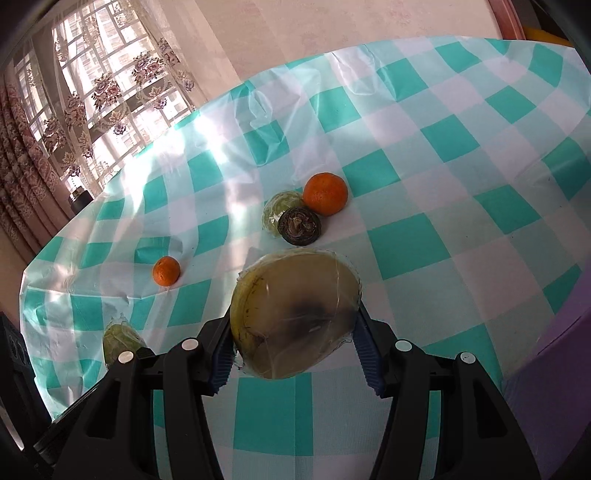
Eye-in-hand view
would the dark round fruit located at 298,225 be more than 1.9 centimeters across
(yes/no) Yes
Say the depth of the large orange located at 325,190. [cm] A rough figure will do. Approx. 21 centimeters
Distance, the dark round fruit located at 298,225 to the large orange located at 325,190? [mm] Approx. 45 millimeters
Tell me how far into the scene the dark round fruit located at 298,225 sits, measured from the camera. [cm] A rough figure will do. Approx. 20 centimeters
